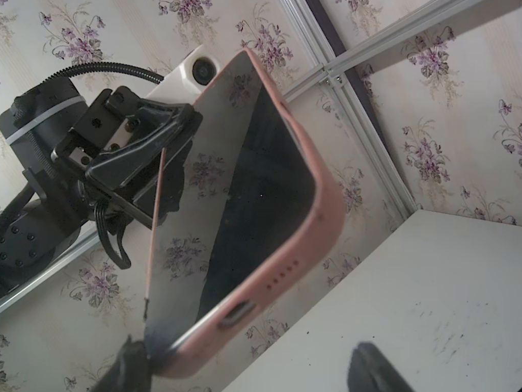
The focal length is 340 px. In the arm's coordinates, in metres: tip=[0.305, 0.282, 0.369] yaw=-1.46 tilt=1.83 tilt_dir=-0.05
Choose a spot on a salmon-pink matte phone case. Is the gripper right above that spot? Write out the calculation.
Salmon-pink matte phone case: pixel (310, 243)
Where the gripper would land: (244, 359)
Gap right in the picture ≈ 0.032 m
Gap up in the picture ≈ -0.014 m, after correcting for the viewing angle (in raw pixels, the point is above the landing spot)
Picture right, in the arm's axes = (cos(yaw), sin(yaw)) = (cos(-1.46), sin(-1.46)) = (0.111, -0.994)
Picture up, in the arm's axes = (-sin(yaw), cos(yaw)) = (0.994, 0.111)
Move = gap right × picture right + gap up × picture up = 0.032 × (0.111, -0.994) + (-0.014) × (0.994, 0.111) = (-0.010, -0.033) m
Target = tip + move = (0.305, 0.282) + (-0.010, -0.033) = (0.295, 0.249) m
Length of the move = √((-0.010)² + (-0.033)²) = 0.034 m
Lined up (within 0.02 m)? 0.034 ≥ 0.02, so no
